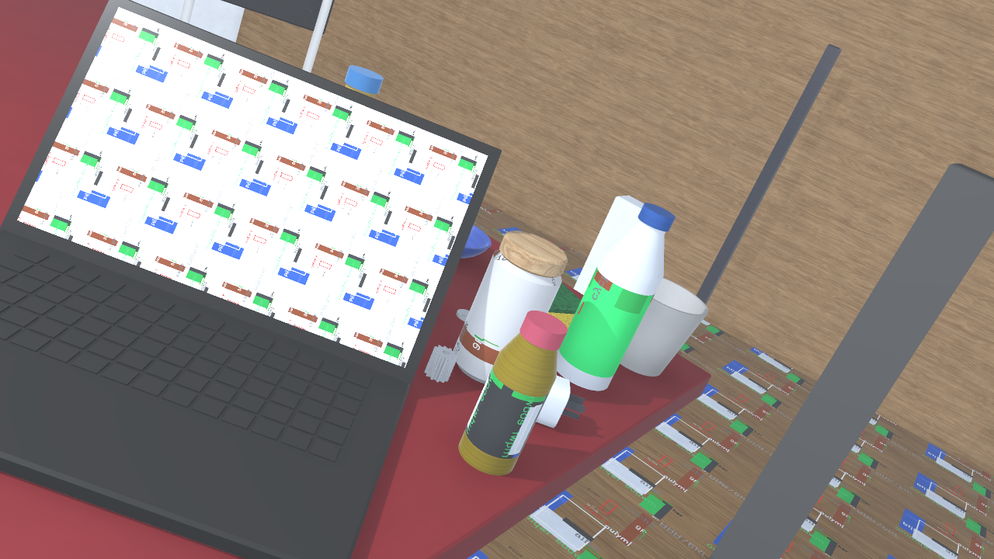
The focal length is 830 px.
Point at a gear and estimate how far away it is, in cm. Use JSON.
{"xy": [441, 363], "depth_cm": 66.7}
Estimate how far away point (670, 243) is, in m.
3.556
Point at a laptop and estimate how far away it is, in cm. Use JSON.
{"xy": [224, 288], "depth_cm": 62.0}
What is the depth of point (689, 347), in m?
3.191
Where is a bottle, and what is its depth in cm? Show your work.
Location: (513, 395)
Opposite edges: (478, 470), (551, 315)
Apparent size = sqrt((551 - 478)^2 + (470 - 315)^2) = 171 px
Real size ≈ 12.1 cm
Depth = focal length * real size / apparent size = 830 * 12.1 / 171 = 58.7 cm
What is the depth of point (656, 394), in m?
0.810
